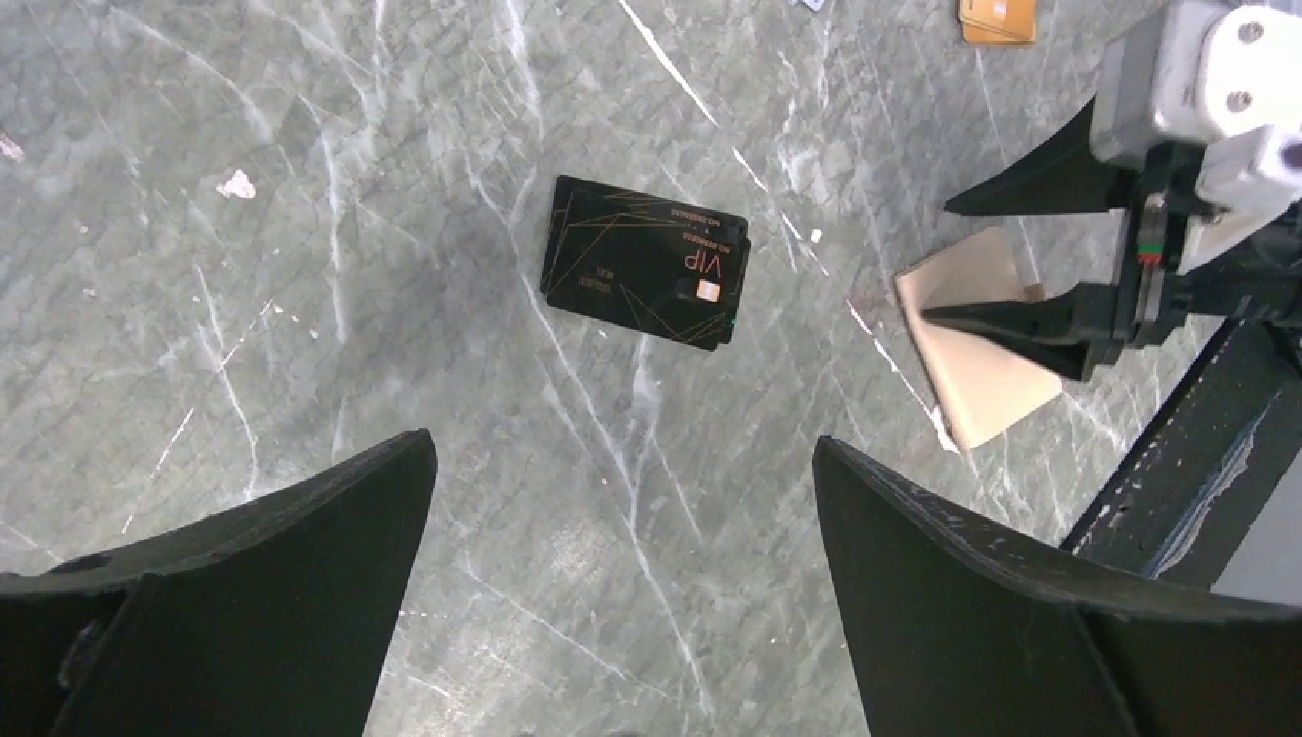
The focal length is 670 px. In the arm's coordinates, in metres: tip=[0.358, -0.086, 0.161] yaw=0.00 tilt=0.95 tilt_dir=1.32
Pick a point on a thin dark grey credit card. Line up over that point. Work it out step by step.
Thin dark grey credit card: at (644, 260)
Where the gripper would land: (523, 418)
Offset right in the image ≈ 0.054 m
Offset up in the image ≈ 0.072 m
Image right, in the arm's axes = (cos(yaw), sin(yaw)) = (cos(0.00), sin(0.00)) = (1.000, 0.000)
Image up, in the arm's axes = (-sin(yaw), cos(yaw)) = (0.000, 1.000)
Move = offset right × image right + offset up × image up = 0.054 × (1.000, 0.000) + 0.072 × (0.000, 1.000) = (0.054, 0.072) m
Goal = tip + move = (0.358, -0.086) + (0.054, 0.072) = (0.412, -0.014) m
Distance to move = √(0.054² + 0.072²) = 0.090 m
Lined up to begin with (within 0.02 m)? 0.090 ≥ 0.02, so no
